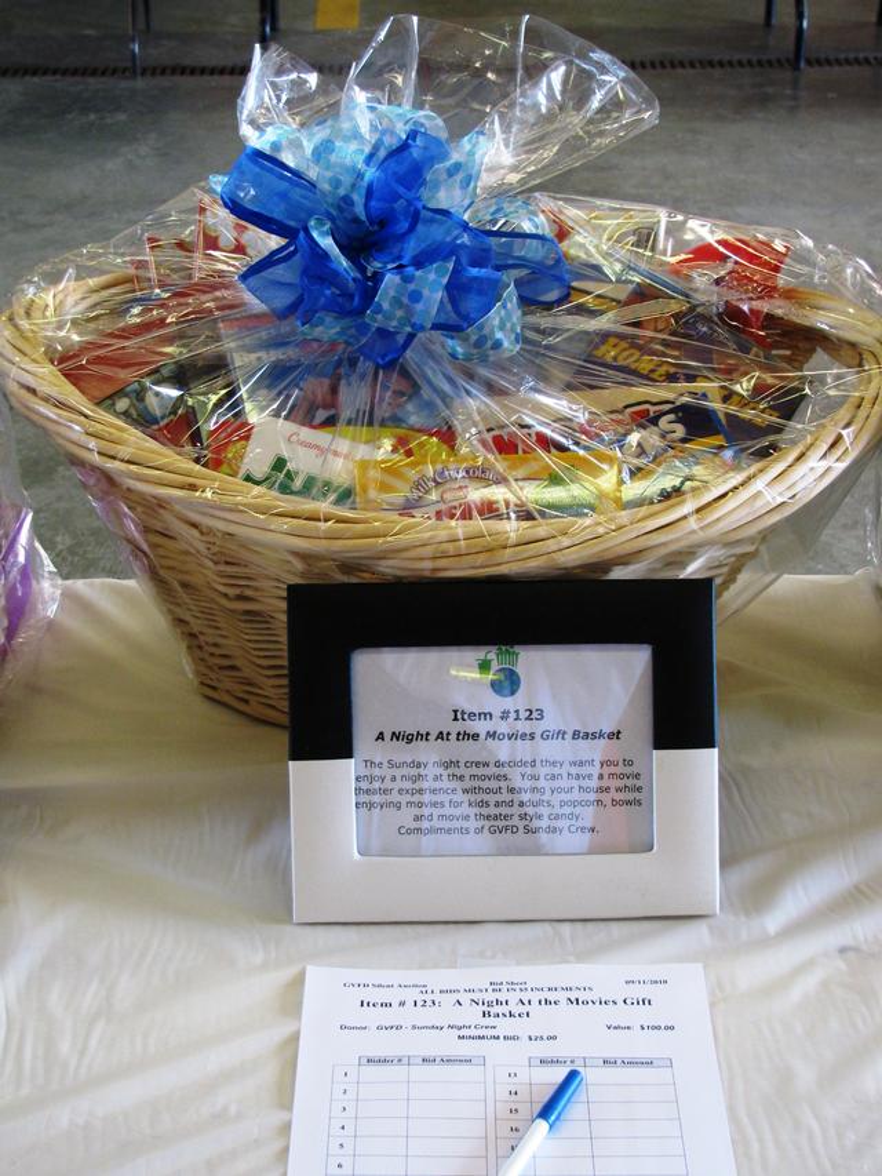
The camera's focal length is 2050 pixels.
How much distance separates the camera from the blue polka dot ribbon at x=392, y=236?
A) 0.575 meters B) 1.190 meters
B) 1.190 meters
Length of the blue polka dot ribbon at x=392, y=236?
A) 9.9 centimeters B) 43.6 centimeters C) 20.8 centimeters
C) 20.8 centimeters
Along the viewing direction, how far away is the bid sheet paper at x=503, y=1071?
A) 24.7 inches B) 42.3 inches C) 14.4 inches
B) 42.3 inches
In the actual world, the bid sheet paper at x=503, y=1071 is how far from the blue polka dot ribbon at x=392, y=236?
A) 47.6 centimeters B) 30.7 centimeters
A) 47.6 centimeters
